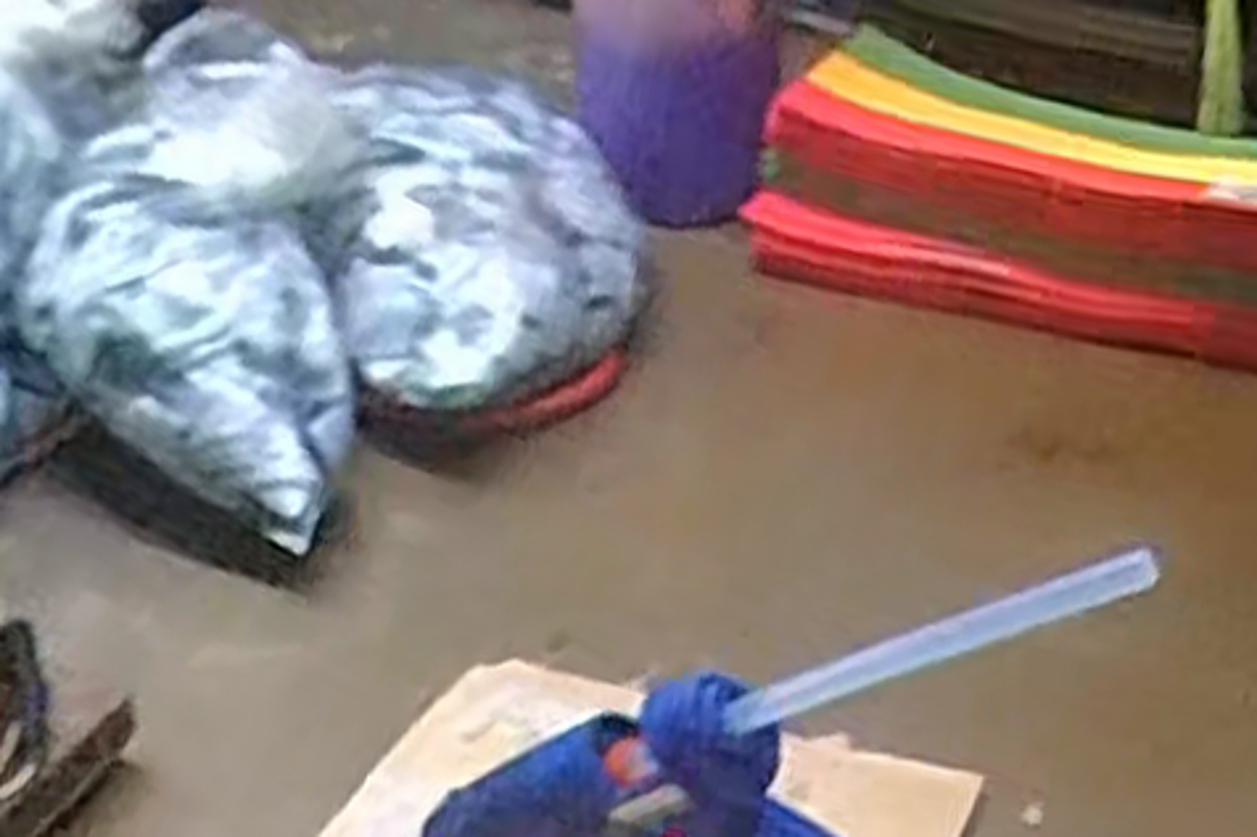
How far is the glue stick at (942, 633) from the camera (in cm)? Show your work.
Endpoints: (725, 721), (1157, 564)
True span ≈ 9.3 cm
Span in the image = √((1157 − 725)² + (721 − 564)²) = 460 px
Focal length ≈ 1830 px
Depth = focal length × true span / span in the image = 1830 × 9.3 / 460 = 37.0 cm
